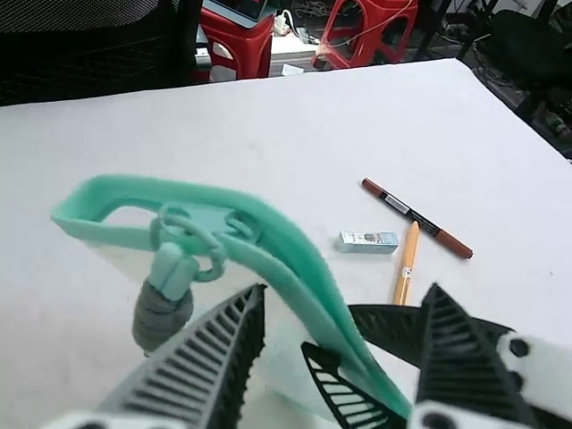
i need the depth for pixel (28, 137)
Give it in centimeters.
41 centimeters

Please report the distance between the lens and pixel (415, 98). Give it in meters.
0.55 meters

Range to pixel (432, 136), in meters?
0.51 meters

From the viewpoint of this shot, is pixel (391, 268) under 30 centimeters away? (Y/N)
N

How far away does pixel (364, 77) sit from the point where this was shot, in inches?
22 inches

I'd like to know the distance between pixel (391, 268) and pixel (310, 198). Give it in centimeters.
11 centimeters

